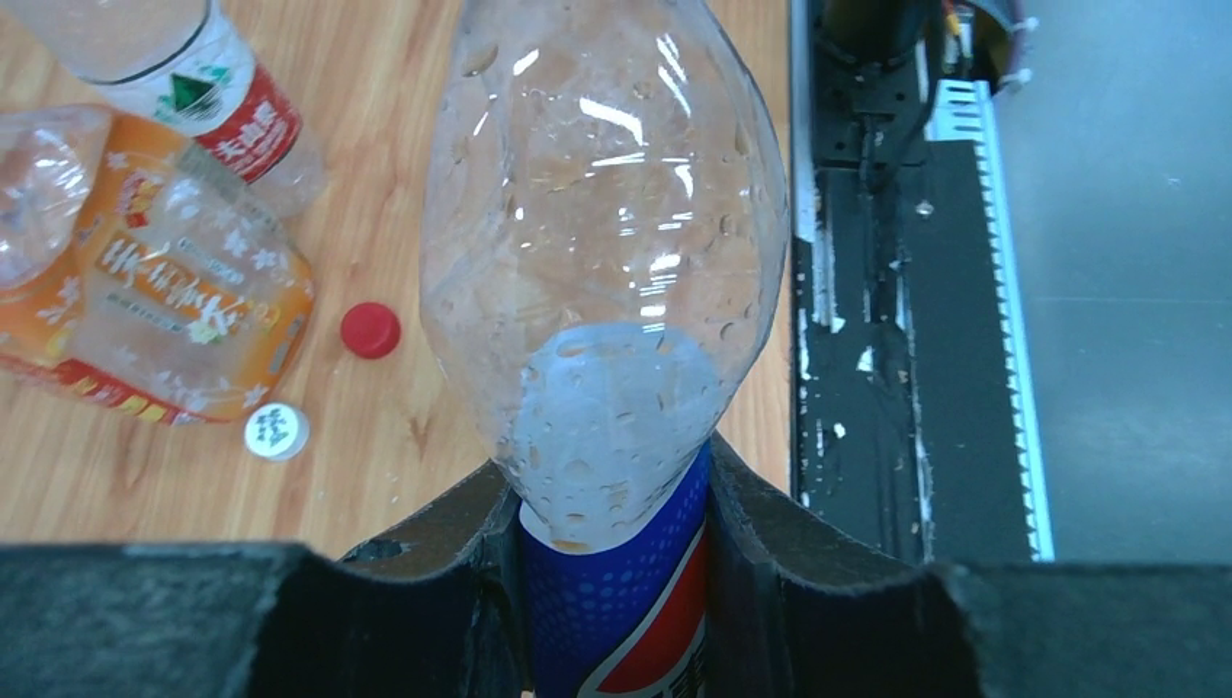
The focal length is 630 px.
the white cap at [275, 432] measured width - 0.033 m.
the red cap at [369, 320] breadth - 0.033 m.
distance camera to the red cap at [369, 320] - 0.355 m.
